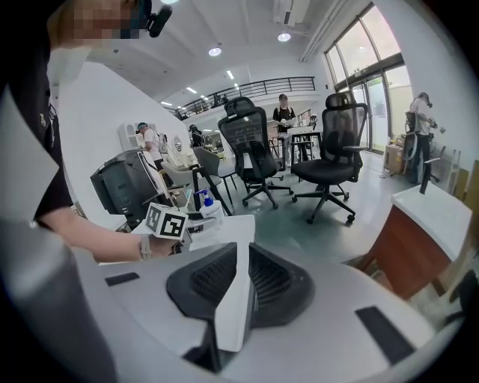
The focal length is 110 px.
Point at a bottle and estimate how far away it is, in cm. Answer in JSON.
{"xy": [212, 209], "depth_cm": 34.6}
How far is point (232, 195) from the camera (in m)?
1.751
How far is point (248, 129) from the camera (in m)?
0.931
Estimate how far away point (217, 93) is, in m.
4.766
